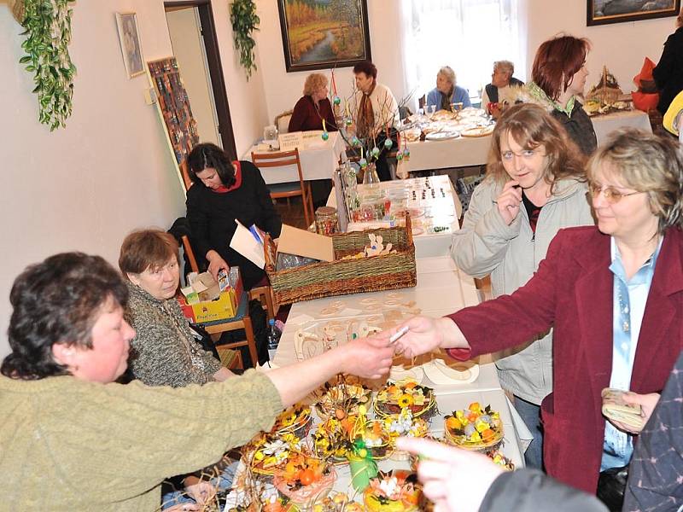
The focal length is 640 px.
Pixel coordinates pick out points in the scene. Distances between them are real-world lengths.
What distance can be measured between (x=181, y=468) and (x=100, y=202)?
2646 millimetres

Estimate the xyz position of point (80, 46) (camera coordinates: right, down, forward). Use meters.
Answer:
(-1.48, -1.19, 3.63)

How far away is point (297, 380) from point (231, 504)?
1.77ft

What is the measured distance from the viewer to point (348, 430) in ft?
6.31

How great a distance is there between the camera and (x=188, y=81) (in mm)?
6312

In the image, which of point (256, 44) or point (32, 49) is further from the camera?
point (256, 44)

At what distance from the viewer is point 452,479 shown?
31.2 inches

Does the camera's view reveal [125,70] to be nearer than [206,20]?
Yes

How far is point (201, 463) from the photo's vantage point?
51.5 inches

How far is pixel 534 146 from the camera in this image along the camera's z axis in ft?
7.34

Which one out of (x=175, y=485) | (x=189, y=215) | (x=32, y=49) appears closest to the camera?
(x=175, y=485)

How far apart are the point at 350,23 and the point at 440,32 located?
1.16 metres

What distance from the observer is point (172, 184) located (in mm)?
4828

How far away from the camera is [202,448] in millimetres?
1301

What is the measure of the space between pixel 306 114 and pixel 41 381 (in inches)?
235

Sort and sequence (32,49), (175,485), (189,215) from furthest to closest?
(189,215) > (32,49) > (175,485)

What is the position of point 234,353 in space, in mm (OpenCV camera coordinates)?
(-553, 505, 3312)

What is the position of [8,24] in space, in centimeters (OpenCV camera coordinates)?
(-150, -105, 289)

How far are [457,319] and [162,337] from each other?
1.01 meters

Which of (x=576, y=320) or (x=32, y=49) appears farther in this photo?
(x=32, y=49)

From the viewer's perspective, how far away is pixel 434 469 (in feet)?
2.68

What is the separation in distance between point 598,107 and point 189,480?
17.9 ft

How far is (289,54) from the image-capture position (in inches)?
328
